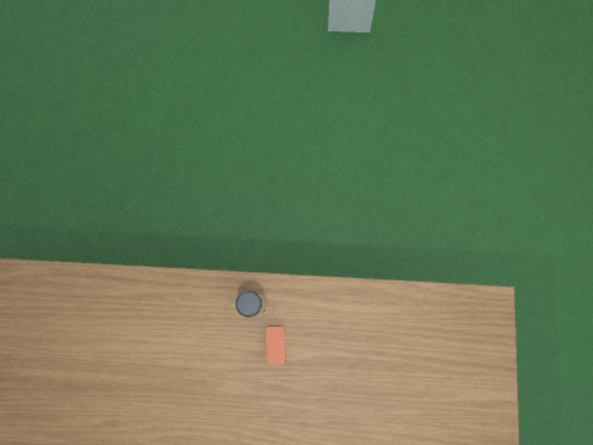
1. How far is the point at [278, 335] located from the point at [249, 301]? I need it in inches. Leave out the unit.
5.3
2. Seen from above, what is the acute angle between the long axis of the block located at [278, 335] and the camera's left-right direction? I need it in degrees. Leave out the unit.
88
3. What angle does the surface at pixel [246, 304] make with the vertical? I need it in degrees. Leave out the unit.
90
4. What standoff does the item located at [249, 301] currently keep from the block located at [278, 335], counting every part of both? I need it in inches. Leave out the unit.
1.0
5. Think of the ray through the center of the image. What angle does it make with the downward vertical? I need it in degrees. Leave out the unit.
12
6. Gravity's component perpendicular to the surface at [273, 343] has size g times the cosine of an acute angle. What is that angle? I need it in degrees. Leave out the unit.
0
